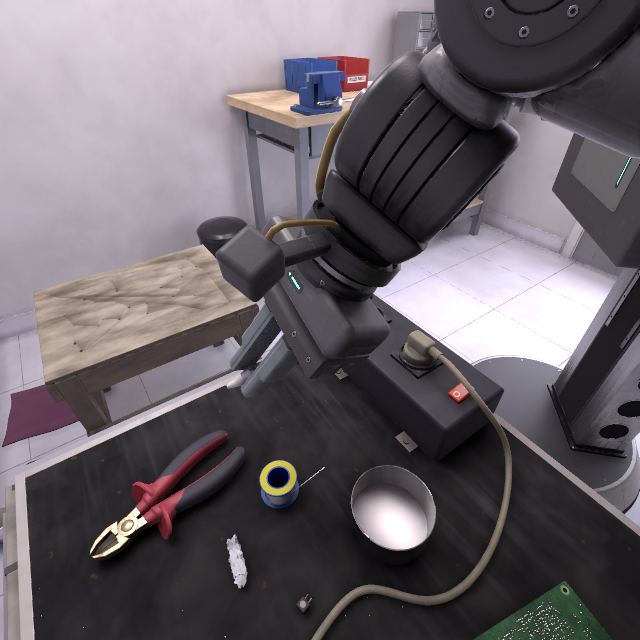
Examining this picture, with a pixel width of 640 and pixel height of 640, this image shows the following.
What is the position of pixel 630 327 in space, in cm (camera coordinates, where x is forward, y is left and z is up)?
(82.2, -69.4, -1.7)

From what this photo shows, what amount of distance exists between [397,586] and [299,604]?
85 millimetres

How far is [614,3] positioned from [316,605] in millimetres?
399

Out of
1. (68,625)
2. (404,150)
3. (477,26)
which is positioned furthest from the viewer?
(68,625)

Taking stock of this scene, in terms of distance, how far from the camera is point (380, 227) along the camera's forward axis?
8.40 inches

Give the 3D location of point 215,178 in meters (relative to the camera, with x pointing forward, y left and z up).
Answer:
(1.885, 0.536, 0.726)

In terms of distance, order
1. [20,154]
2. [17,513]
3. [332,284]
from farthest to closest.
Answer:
[20,154]
[17,513]
[332,284]

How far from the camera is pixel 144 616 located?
30.0 centimetres

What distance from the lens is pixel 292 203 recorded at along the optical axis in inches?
87.62

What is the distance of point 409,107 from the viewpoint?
169 mm

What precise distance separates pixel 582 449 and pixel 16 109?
2.15 metres

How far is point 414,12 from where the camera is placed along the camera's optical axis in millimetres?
1851

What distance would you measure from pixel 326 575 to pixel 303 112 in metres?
1.40

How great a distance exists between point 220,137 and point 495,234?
186.7 cm

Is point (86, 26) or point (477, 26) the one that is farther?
point (86, 26)

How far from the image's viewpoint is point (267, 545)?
34.0 centimetres

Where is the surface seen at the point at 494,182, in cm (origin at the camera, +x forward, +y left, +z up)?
(250.0, -118.6, 93.5)

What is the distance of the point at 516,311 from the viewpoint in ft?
6.10

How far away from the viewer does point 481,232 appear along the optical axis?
255.0cm

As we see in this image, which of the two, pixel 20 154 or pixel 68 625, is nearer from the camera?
pixel 68 625

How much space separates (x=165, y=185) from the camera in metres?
1.77

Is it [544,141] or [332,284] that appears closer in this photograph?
[332,284]

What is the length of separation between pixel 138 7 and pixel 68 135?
0.55 metres
